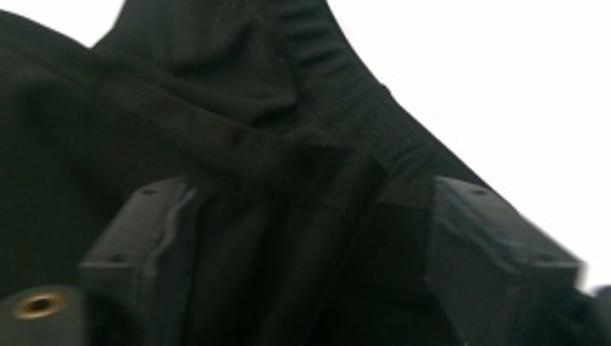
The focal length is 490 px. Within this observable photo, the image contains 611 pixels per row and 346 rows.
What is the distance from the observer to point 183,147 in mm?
194

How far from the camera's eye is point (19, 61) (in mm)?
213

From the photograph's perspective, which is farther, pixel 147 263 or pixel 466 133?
pixel 466 133

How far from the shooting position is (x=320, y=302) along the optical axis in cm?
16.4

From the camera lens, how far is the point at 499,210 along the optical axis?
88mm

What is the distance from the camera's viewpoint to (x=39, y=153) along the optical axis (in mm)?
193

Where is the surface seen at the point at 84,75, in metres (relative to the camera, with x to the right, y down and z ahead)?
(-0.098, -0.043, 0.209)

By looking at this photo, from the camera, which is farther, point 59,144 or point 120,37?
point 120,37

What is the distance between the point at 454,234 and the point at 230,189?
4.35 inches

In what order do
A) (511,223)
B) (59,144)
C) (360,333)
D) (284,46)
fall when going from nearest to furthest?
(511,223), (360,333), (59,144), (284,46)

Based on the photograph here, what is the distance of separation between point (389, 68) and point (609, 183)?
0.100m

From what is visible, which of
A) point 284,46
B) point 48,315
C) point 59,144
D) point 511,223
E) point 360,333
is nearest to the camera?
point 48,315

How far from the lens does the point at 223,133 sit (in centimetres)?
19.2

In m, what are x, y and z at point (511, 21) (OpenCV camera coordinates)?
(0.101, -0.075, 0.249)

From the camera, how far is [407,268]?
0.177m

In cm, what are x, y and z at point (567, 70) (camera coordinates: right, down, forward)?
(11.8, -4.6, 23.0)

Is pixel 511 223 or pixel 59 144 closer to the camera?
pixel 511 223

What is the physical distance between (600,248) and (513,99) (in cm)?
7.2

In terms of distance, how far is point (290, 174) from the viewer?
180mm

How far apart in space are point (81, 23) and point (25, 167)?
0.095 m

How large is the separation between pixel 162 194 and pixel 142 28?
16.7 centimetres

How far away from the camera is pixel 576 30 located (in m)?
0.246

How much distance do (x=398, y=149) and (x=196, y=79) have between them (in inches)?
3.72
